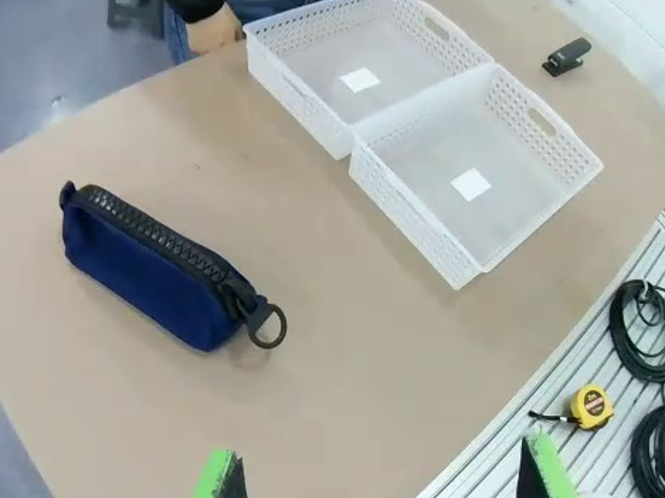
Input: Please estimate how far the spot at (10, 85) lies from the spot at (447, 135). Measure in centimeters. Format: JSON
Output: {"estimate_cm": 180.2}
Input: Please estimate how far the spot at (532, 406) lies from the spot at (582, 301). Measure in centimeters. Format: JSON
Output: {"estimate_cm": 17.7}
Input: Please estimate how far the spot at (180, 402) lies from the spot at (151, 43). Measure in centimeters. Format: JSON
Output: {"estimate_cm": 184.9}
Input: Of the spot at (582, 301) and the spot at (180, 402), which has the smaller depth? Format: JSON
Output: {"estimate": "spot at (180, 402)"}
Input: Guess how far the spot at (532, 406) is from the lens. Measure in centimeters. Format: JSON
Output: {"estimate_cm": 66.9}
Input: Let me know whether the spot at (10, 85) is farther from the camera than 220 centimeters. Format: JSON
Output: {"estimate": false}
